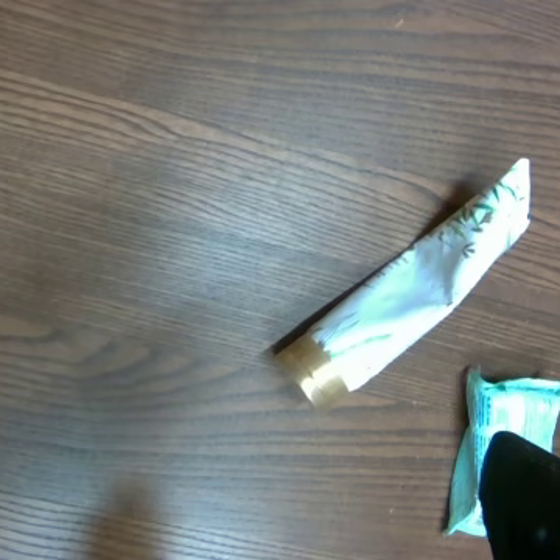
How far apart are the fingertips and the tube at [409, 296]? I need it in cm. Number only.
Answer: 27.9
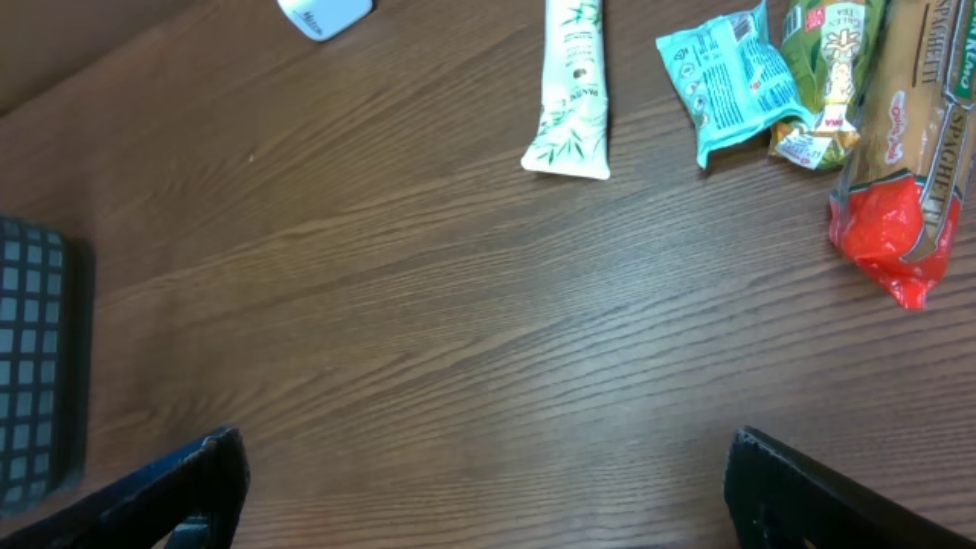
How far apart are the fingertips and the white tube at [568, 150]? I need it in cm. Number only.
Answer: 35.1
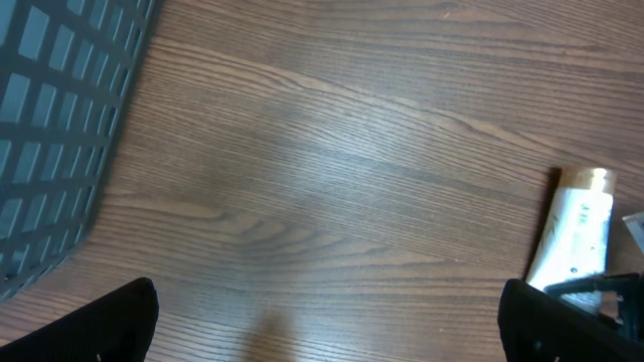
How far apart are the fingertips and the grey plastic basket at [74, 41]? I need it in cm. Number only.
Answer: 22.3
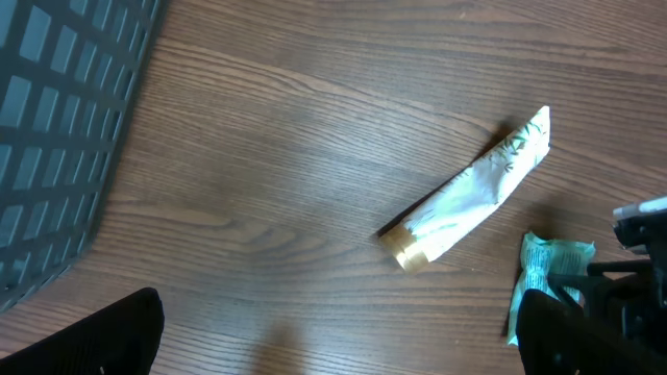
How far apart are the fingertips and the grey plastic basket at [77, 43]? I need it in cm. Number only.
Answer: 23.9
